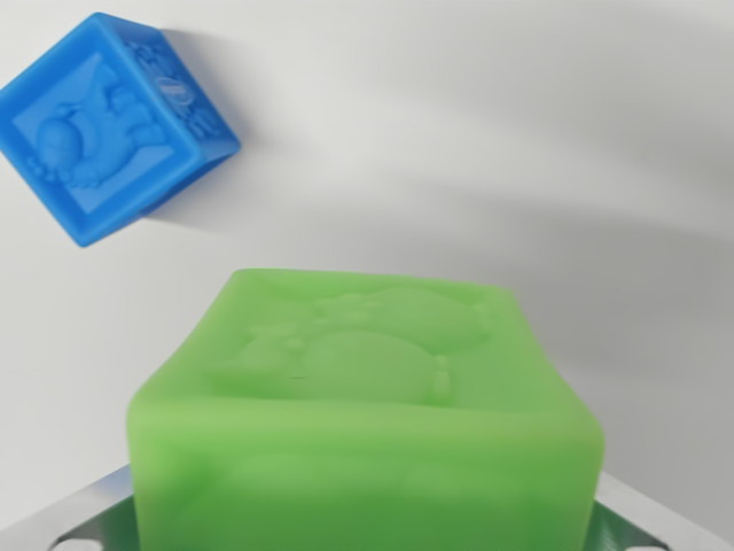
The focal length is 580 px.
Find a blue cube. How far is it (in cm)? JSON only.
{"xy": [110, 126], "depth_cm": 18.9}
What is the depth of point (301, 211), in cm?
24.4
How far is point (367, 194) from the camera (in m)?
0.242
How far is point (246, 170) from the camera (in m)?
0.239
